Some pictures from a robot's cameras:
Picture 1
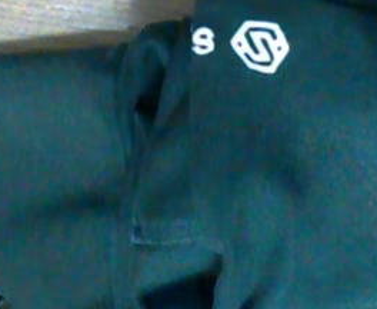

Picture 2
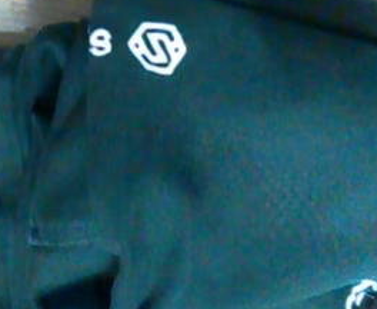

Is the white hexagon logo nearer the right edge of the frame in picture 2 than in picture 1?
No.

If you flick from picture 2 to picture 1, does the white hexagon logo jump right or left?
Right.

